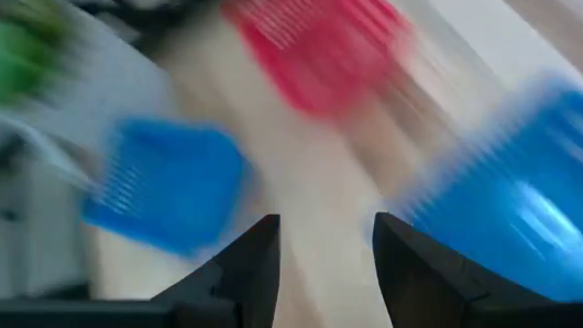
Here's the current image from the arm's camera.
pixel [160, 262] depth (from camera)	37.7 centimetres
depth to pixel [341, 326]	27.8 centimetres
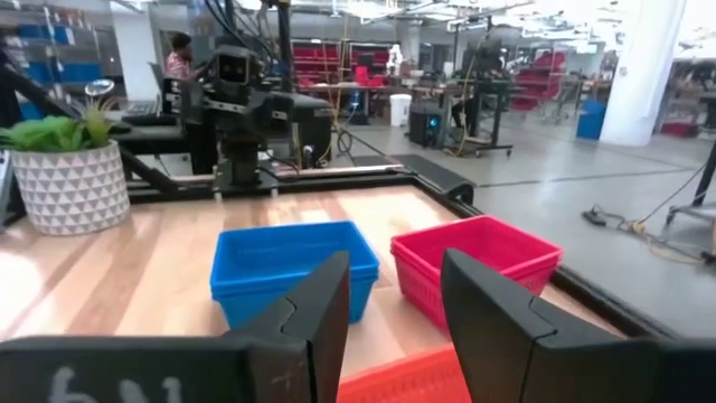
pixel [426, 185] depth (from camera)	75.9 centimetres
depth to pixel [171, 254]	47.7 centimetres
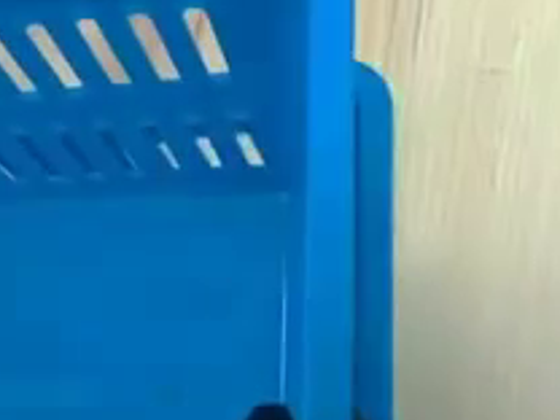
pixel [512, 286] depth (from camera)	17.9 centimetres
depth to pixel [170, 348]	14.9 centimetres
